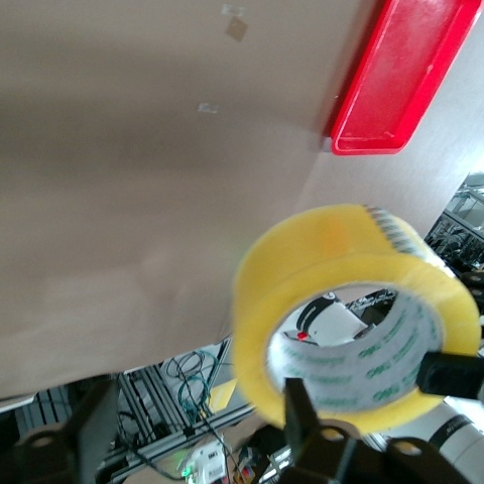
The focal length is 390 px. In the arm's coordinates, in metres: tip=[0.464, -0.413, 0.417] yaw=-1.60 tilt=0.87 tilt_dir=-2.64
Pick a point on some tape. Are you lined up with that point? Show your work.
Tape: pixel (342, 247)
Going straight down, the gripper lands at: (7, 62)
Error right in the picture ~ 0.115 m
Error up in the picture ~ -0.008 m
Picture right, in the arm's axes = (cos(yaw), sin(yaw)) = (cos(-1.60), sin(-1.60)) = (-0.029, -1.000)
Picture up, in the arm's axes = (-sin(yaw), cos(yaw)) = (1.000, -0.029)
Move = error right * picture right + error up * picture up = 0.115 * (-0.029, -1.000) + (-0.008) * (1.000, -0.029) = (-0.011, -0.115) m
Goal = tip + move = (0.464, -0.413) + (-0.011, -0.115) = (0.453, -0.528) m
Length of the move = sqrt((-0.011)**2 + (-0.115)**2) = 0.116 m
Lined up (within 0.02 m)? 0.116 >= 0.02, so no
